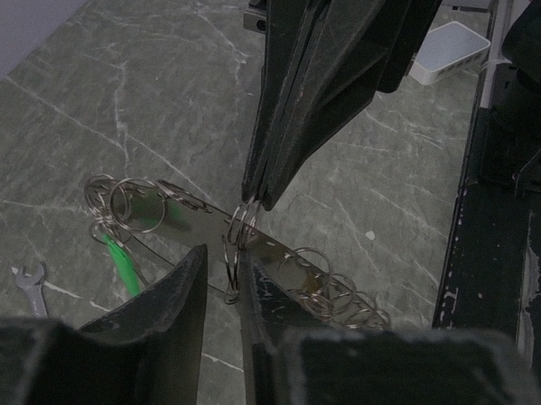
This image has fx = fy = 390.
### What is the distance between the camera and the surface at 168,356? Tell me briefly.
Depth: 6.5 centimetres.

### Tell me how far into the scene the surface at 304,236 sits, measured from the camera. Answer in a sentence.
It's roughly 41.5 centimetres from the lens.

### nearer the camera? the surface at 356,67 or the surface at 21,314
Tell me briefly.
The surface at 356,67.

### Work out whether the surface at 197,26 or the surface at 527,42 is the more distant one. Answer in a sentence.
That would be the surface at 197,26.

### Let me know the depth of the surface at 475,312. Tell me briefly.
Roughly 35.9 centimetres.

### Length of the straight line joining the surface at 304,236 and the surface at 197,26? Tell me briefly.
Just about 44.3 centimetres.

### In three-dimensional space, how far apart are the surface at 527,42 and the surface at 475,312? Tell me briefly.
Around 25.0 centimetres.

